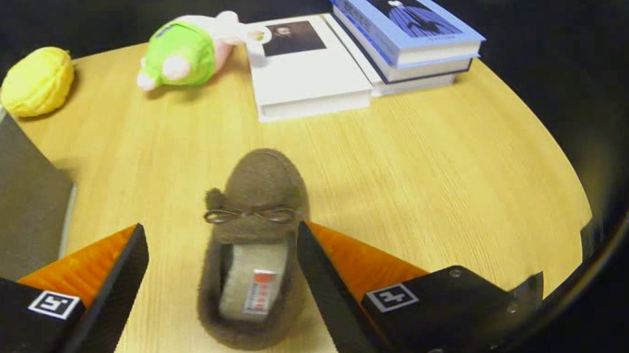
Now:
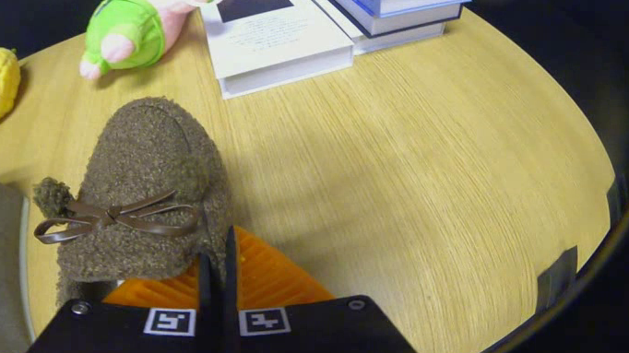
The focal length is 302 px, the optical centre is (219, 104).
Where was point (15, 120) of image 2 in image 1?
[65, 115]
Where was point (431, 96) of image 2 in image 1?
[429, 135]
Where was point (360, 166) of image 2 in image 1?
[362, 186]
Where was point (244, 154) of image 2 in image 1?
hidden
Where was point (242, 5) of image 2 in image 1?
[282, 42]
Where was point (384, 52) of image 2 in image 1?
[397, 96]
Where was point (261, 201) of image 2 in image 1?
hidden
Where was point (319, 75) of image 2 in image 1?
[341, 110]
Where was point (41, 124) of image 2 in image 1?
[91, 124]
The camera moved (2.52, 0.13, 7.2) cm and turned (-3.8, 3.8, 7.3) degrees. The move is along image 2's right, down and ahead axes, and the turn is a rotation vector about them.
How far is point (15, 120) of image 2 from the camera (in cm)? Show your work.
Match in image 1: (65, 115)
Lens distortion: too large to triangulate
Estimated depth ~ 43.5 cm
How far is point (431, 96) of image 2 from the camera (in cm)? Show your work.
Match in image 1: (429, 135)
Lens distortion: too large to triangulate
Estimated depth ~ 26.9 cm
